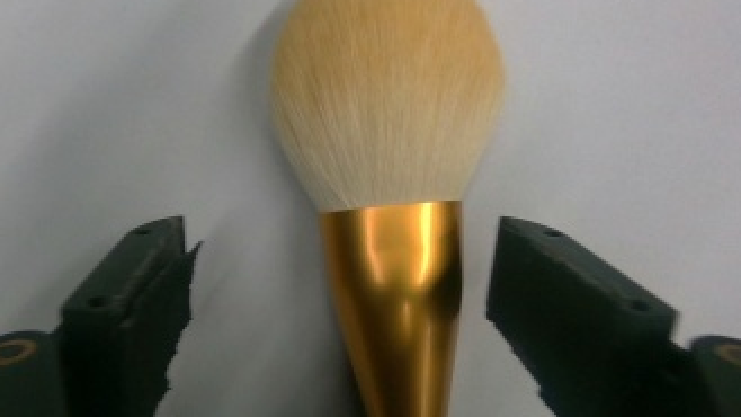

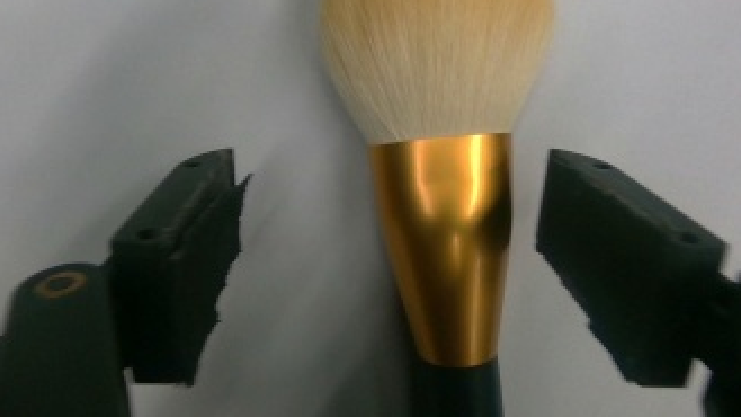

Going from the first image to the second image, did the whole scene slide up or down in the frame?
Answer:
up
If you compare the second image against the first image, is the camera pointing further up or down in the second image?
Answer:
down
